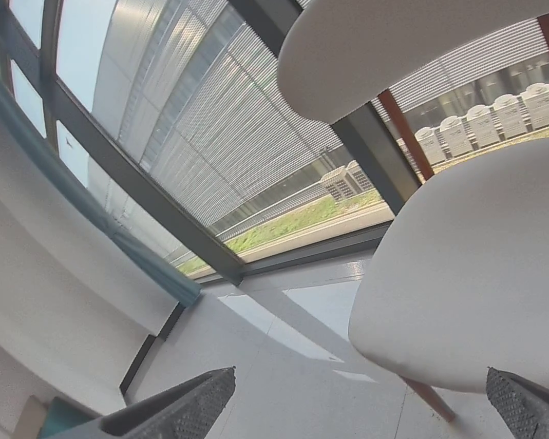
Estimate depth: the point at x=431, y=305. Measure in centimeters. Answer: Around 24.2 cm
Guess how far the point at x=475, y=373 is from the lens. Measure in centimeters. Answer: Around 15.9 cm
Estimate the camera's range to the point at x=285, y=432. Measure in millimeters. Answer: Around 751 mm
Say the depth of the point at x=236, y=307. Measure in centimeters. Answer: Around 174.1 cm
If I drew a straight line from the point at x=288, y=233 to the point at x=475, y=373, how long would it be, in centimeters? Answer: Around 133.3 cm
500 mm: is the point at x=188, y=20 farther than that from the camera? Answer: Yes
